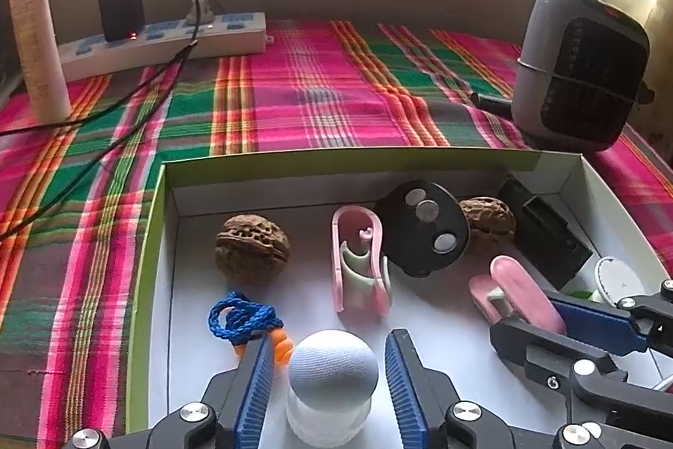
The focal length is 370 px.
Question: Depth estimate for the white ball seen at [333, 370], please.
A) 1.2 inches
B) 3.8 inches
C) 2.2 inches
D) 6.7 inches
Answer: B) 3.8 inches

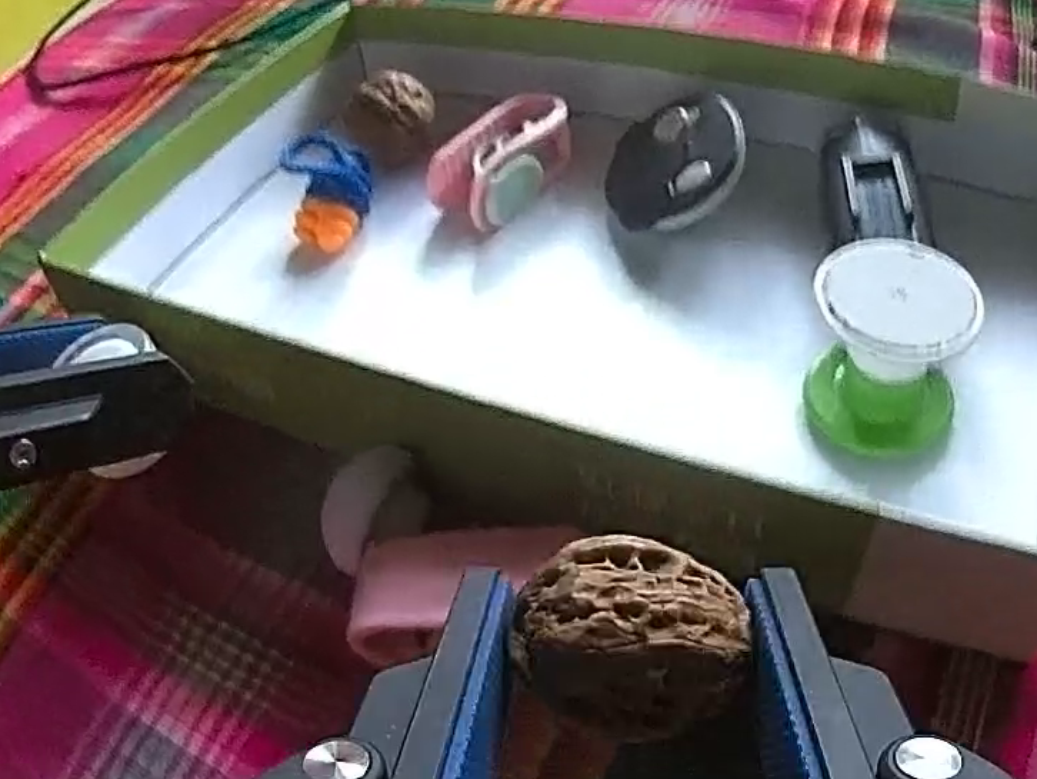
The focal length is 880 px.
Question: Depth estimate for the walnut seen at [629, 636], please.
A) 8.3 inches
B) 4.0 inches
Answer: B) 4.0 inches

